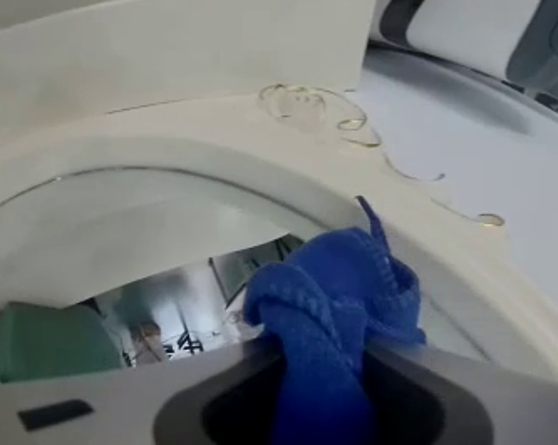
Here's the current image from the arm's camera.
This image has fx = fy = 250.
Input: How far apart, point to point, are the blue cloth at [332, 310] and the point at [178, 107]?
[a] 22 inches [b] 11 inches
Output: b
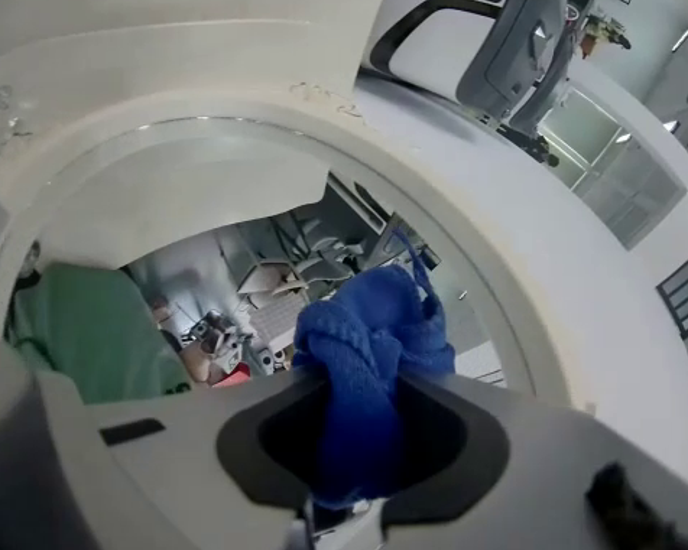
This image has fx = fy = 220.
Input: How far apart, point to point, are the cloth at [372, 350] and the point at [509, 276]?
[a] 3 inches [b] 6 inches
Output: b
